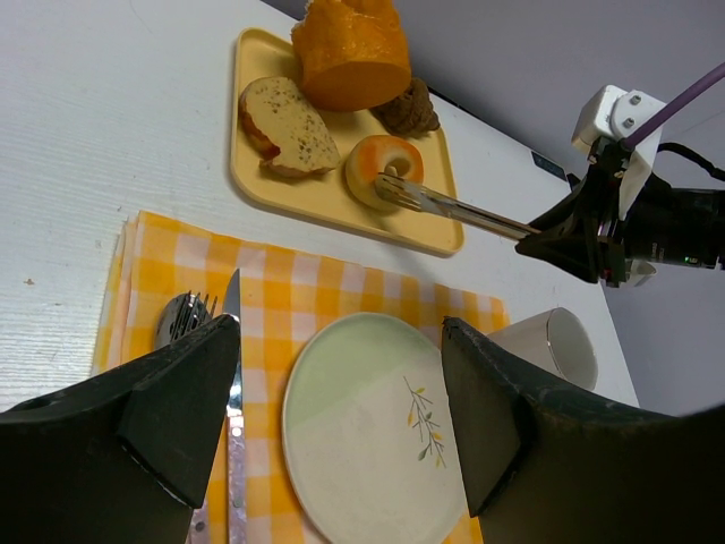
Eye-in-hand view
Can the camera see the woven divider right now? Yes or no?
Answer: no
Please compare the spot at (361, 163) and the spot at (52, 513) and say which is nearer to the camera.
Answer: the spot at (52, 513)
